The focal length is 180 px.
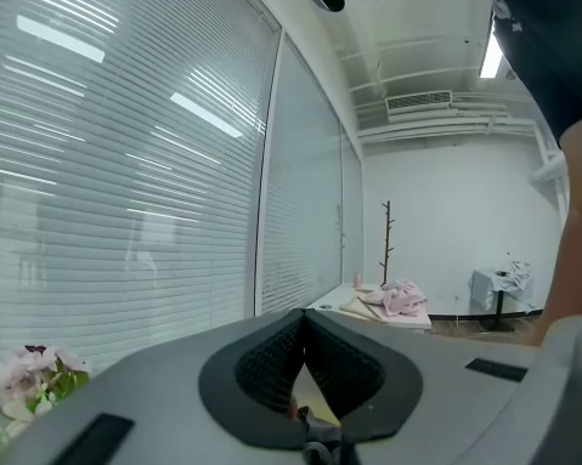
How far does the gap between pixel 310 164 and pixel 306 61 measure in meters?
0.795

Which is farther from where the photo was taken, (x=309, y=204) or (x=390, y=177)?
(x=390, y=177)

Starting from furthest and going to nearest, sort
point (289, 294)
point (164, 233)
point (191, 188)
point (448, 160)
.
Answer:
point (448, 160) > point (289, 294) > point (191, 188) > point (164, 233)

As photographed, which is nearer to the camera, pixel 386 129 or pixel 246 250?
pixel 246 250

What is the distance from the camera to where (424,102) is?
5.343 feet

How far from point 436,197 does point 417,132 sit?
0.956 metres

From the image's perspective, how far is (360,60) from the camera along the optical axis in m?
1.644

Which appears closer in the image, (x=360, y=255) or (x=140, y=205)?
(x=140, y=205)

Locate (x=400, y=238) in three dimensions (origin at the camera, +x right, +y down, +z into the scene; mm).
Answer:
(1518, 102, 2312)

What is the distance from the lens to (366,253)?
2469mm

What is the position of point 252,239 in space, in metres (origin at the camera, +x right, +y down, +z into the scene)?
(-0.141, 0.027, 0.663)

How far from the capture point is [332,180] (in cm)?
136.4

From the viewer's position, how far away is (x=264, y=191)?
0.681 metres

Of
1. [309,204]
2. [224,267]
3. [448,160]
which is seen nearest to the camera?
[224,267]

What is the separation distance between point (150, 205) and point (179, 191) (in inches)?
3.39

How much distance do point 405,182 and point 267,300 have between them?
2589 mm

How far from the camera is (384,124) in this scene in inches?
88.67

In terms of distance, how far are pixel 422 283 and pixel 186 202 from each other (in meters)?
2.787

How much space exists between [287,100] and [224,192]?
643mm

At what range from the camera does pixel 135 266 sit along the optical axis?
350 millimetres

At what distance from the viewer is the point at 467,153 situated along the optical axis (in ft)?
6.348

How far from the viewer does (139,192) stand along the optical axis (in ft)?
1.157

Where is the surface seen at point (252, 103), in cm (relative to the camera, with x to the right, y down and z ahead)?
(-16.2, -50.9, 62.7)
